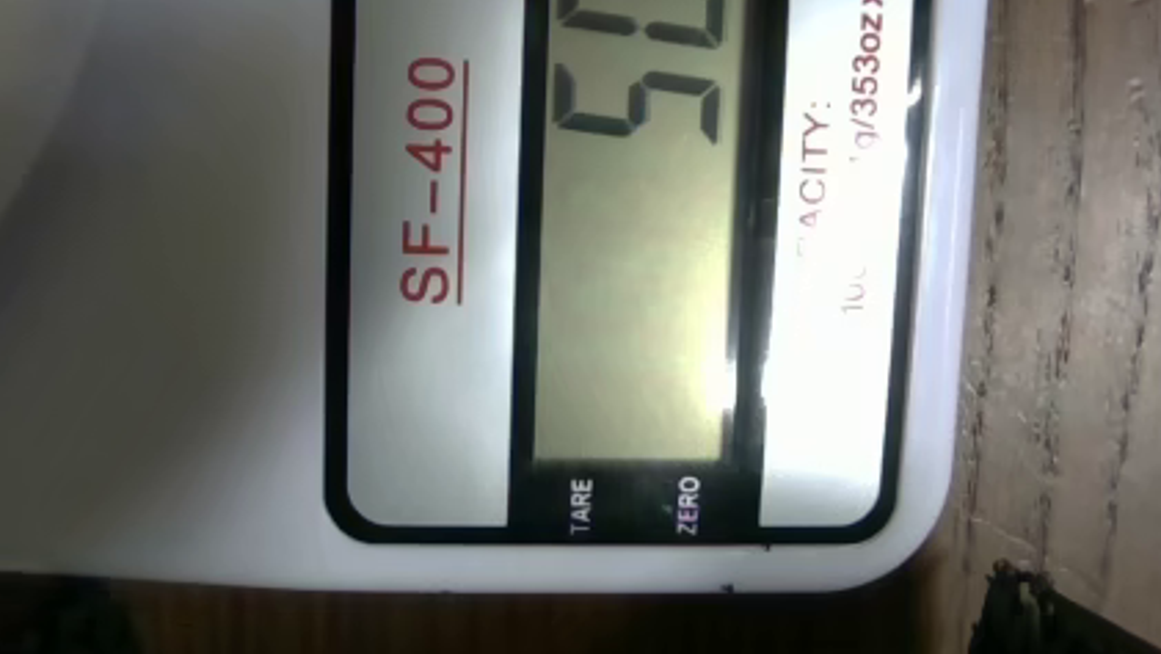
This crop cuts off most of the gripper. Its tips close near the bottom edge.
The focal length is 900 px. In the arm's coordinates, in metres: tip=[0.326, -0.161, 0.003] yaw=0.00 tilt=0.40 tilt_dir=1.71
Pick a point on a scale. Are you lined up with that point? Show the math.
Scale: at (86, 235)
Where the gripper would land: (552, 604)
Offset right in the image ≈ -0.044 m
Offset up in the image ≈ 0.042 m
Image right, in the arm's axes = (cos(yaw), sin(yaw)) = (cos(0.00), sin(0.00)) = (1.000, 0.000)
Image up, in the arm's axes = (-sin(yaw), cos(yaw)) = (0.000, 1.000)
Move = offset right × image right + offset up × image up = -0.044 × (1.000, 0.000) + 0.042 × (0.000, 1.000) = (-0.044, 0.042) m
Target = tip + move = (0.326, -0.161) + (-0.044, 0.042) = (0.282, -0.119) m
Distance to move = √((-0.044)² + 0.042²) = 0.061 m
Lined up (within 0.02 m)? 0.061 ≥ 0.02, so no
